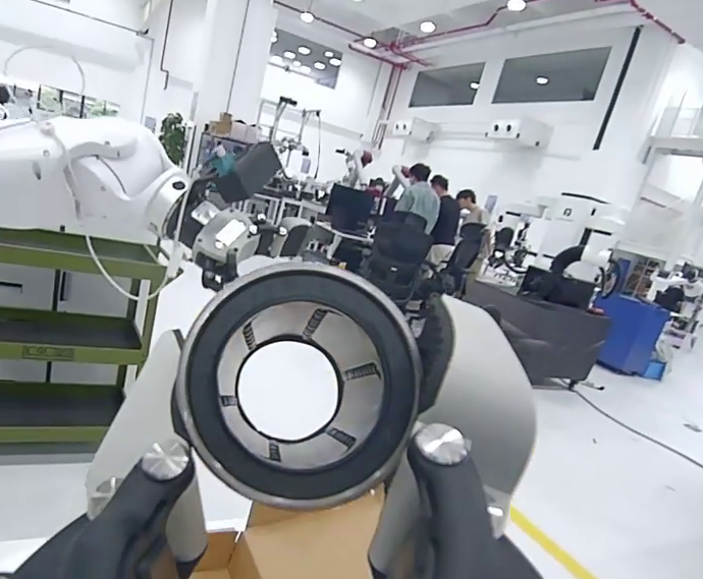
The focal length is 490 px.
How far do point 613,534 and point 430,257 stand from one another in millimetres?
2339

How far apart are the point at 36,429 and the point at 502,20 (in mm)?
7371

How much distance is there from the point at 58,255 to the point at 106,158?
1.032 meters

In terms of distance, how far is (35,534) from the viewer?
1.221m

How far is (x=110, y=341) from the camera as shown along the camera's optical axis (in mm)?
1554

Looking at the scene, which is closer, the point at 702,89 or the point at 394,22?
the point at 702,89

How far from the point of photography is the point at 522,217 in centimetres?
441.9

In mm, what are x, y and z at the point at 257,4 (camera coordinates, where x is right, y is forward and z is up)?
(-900, 4688, 2691)

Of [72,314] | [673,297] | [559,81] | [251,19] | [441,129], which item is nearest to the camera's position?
[72,314]

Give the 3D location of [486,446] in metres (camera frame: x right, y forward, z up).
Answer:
(0.026, 0.097, -0.031)

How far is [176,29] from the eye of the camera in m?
6.191

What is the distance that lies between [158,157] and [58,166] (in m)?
0.104

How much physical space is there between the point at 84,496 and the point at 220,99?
4.252m

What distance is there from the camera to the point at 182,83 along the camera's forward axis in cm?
633.4

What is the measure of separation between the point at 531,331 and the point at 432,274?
3.007 ft

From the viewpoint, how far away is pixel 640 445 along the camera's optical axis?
3.146 metres

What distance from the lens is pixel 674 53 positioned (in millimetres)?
5772

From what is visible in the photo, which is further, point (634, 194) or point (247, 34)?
point (634, 194)

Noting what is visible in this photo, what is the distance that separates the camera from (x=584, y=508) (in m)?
2.263

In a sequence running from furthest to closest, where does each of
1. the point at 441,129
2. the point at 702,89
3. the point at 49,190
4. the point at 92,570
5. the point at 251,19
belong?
the point at 441,129, the point at 702,89, the point at 251,19, the point at 49,190, the point at 92,570

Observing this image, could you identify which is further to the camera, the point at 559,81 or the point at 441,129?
the point at 441,129

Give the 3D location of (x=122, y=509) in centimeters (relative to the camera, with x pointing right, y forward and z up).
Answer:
(-3.7, 7.3, -3.6)

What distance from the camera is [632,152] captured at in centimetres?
597.3
